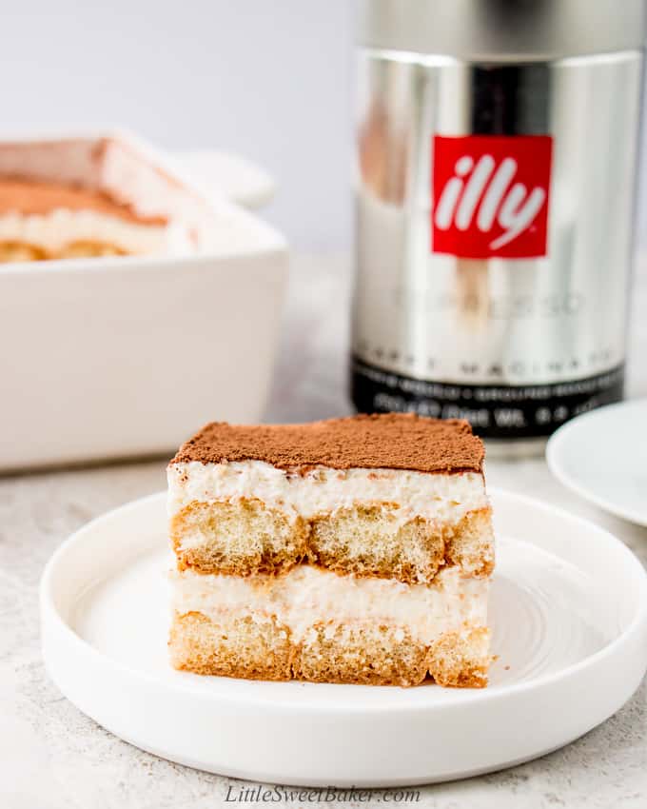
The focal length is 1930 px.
Do you know how wide the illy logo seen at [491, 195] is? Answer: about 4.0 centimetres
I'm about to grab the tiramisu slice seen at [331, 551]. How wide is it? Answer: about 7.9 centimetres
what's the real distance the tiramisu slice seen at [331, 551] to the illy logo seen at [491, 195] Answer: about 16.7 centimetres
